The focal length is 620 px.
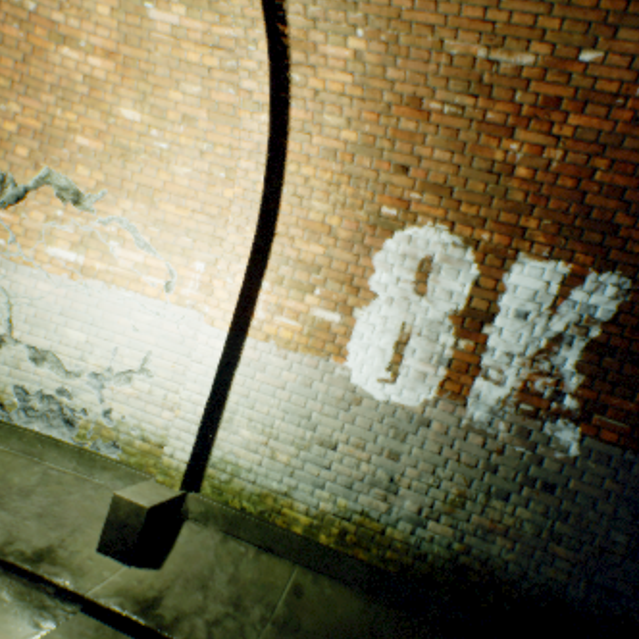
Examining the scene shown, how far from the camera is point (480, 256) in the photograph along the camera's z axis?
5294 millimetres

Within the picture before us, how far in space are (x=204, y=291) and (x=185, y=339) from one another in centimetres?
50

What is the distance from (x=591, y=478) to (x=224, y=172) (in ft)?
13.5

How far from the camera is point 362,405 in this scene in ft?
18.2

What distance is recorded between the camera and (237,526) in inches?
219

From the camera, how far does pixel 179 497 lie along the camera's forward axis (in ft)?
18.2

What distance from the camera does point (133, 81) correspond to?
5.47 metres

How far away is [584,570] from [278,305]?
3.39 meters

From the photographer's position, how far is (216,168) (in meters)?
5.71

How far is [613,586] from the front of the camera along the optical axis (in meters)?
5.04

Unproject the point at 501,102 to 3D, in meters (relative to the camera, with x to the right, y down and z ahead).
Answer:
(1.28, -1.54, 4.64)

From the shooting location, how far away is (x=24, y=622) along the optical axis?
3.93 meters

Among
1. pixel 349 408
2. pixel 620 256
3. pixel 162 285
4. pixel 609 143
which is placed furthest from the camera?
pixel 162 285

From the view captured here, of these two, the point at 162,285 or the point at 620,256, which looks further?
the point at 162,285

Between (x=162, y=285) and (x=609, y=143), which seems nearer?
(x=609, y=143)

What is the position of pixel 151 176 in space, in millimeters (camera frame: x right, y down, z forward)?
(-1627, -1367, 5858)

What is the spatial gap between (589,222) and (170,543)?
4352 mm

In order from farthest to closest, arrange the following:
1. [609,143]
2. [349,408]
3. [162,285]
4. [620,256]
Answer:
[162,285] > [349,408] > [620,256] > [609,143]

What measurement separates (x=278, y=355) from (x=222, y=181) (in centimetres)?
169

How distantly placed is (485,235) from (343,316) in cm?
138

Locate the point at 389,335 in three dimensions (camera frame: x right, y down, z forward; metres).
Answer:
(0.61, 0.16, 5.54)

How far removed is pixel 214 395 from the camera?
227 inches

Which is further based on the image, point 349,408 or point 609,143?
point 349,408
